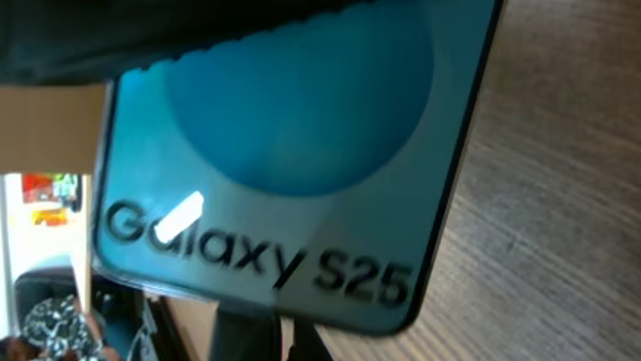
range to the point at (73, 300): 199.8 cm
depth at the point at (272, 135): 8.9 cm
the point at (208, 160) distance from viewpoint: 9.0 cm
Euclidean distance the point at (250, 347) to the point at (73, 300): 224.9 cm
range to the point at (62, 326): 200.1 cm
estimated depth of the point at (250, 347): 7.7 cm
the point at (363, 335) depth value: 9.6 cm
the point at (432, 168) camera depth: 8.9 cm
